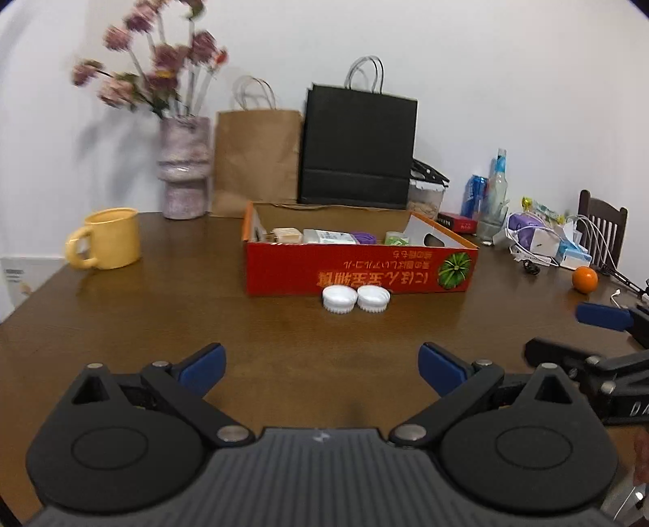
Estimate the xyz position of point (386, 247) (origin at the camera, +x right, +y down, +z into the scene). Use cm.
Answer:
(7.7, -2.8, 36.6)

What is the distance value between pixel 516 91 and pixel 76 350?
3.918ft

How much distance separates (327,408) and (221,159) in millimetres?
636

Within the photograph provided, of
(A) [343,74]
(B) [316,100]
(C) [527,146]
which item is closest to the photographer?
(B) [316,100]

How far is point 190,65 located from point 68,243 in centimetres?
40.8

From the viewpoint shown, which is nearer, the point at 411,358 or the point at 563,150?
the point at 411,358

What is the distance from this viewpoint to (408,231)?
599 millimetres

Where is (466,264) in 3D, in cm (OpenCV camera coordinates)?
(20.8, -0.9, 40.6)

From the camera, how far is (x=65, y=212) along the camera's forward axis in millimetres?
676

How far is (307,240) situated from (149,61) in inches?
26.36

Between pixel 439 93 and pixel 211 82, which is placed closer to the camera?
pixel 211 82

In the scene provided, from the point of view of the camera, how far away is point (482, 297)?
41.8 cm

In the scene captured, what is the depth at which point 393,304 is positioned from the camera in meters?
0.38

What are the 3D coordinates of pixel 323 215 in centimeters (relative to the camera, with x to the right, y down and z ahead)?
(0.1, -10.4, 56.9)

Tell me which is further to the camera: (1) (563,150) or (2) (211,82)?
(1) (563,150)

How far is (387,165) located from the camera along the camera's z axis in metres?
0.66

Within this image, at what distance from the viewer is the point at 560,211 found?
2.931 feet

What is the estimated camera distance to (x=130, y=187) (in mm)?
692

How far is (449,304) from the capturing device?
15.33 inches

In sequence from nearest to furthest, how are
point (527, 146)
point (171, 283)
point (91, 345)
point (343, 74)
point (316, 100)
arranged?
point (91, 345) < point (171, 283) < point (316, 100) < point (343, 74) < point (527, 146)

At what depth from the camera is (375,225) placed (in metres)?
0.59

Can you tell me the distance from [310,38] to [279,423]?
80.9cm

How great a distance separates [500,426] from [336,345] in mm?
240
